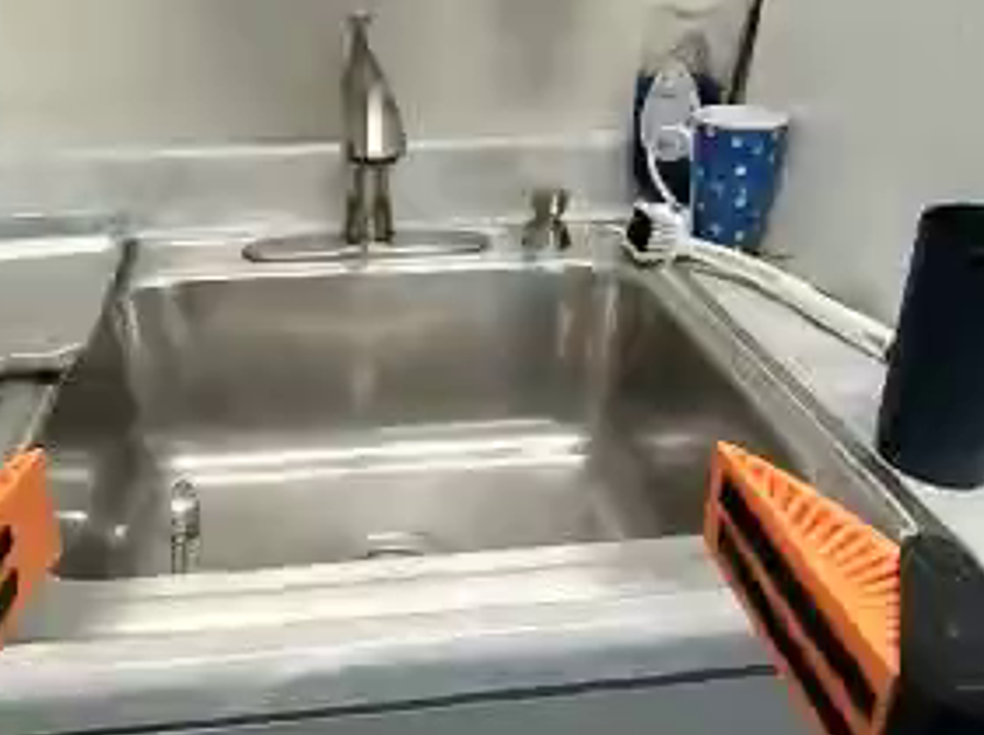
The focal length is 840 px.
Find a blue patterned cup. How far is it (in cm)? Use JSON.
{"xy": [733, 138], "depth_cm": 80.4}
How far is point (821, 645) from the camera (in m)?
0.135
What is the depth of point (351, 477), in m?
0.866
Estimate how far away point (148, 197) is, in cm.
93.2
